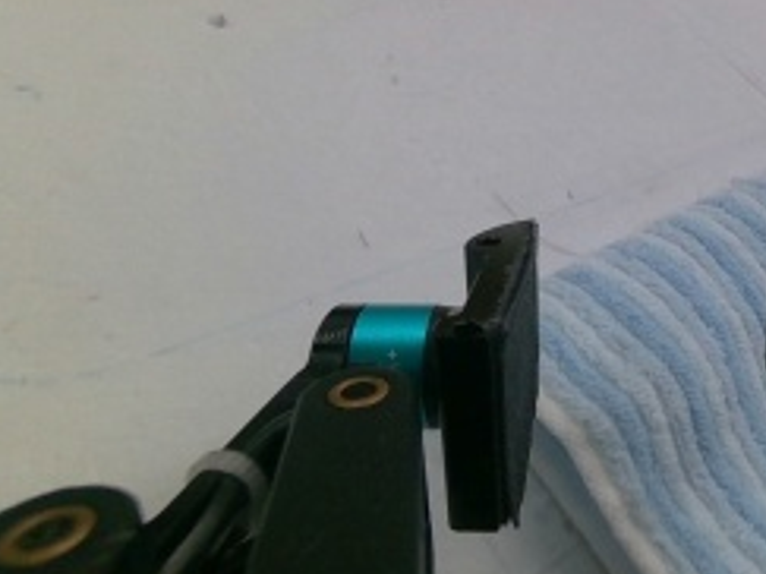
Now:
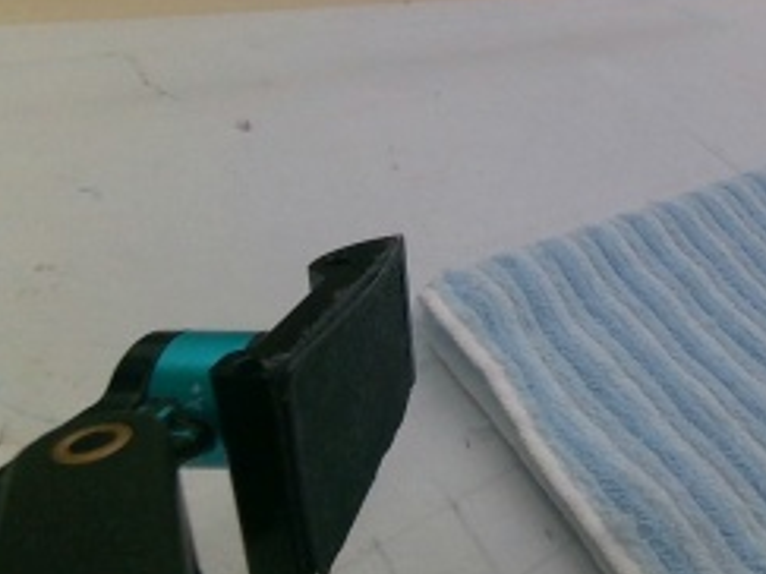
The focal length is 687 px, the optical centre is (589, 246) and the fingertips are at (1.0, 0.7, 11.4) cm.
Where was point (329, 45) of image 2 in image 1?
out of view
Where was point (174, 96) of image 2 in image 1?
out of view
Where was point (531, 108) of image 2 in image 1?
[549, 20]
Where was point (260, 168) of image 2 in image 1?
[236, 74]
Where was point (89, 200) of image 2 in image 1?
[28, 101]
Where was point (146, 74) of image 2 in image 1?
out of view
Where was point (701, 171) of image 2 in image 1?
[739, 104]
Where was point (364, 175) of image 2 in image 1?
[360, 88]
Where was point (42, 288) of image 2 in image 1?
out of view
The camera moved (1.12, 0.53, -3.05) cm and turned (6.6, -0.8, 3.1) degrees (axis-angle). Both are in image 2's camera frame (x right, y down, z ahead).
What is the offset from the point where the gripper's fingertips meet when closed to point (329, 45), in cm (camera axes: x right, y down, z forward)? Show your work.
Match in image 1: out of view, so can't triangulate
Depth by eye ≈ 32.0 cm
Right of the camera = (x - centre x) · depth / focal length = (329 - 589) · 32.0 / 687 = -12.1 cm
Down from the camera = (y - centre y) · depth / focal length = (45 - 246) · 32.0 / 687 = -9.4 cm
From the fingertips = (right, down, depth) - fingertips = (-12.1, -9.4, 32.0) - (1.0, 0.7, 11.4) = (-13.1, -10.1, 20.6) cm
Would the fingertips close on that exact spot? no
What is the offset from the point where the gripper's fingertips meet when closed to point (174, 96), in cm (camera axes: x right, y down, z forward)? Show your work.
Match in image 1: out of view, so can't triangulate
Depth by eye ≈ 26.2 cm
Right of the camera ≈ -16.0 cm
Down from the camera ≈ -5.8 cm
From the fingertips = (right, down, depth) - fingertips = (-16.0, -5.8, 26.2) - (1.0, 0.7, 11.4) = (-17.0, -6.5, 14.8) cm
Would the fingertips close on that exact spot? no
